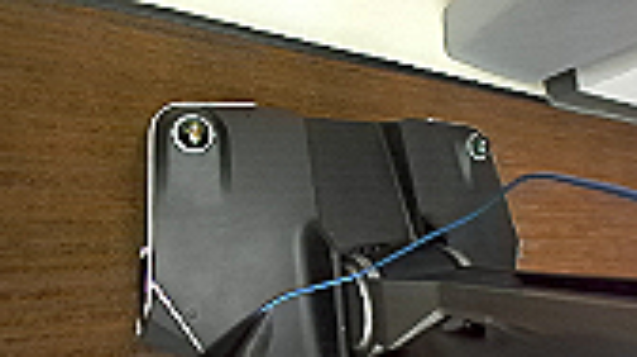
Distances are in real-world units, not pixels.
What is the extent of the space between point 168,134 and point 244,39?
48.9 centimetres

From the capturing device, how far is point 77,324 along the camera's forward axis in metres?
0.56

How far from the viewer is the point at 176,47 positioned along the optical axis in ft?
2.45

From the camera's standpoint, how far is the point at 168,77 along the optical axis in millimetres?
704

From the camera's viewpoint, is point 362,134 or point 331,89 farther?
point 331,89

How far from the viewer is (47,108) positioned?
66.0 cm

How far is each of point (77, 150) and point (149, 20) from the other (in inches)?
12.61

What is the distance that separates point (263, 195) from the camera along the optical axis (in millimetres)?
490

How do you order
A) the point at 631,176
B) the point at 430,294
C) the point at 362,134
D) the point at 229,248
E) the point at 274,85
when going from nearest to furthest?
the point at 430,294 → the point at 229,248 → the point at 362,134 → the point at 274,85 → the point at 631,176

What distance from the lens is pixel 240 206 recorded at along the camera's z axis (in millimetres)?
474

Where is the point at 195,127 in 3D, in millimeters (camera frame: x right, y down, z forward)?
(-169, -70, 471)

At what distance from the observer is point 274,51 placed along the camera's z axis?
2.864 ft

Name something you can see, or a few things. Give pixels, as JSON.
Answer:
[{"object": "thin blue cable", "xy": [540, 176]}]

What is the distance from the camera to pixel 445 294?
348 millimetres

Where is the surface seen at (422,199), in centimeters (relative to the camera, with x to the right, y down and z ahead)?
(18.3, 3.6, 60.4)

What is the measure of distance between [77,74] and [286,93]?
41.8 cm

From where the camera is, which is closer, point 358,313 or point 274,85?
point 358,313

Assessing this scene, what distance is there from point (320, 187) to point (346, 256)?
0.15 m
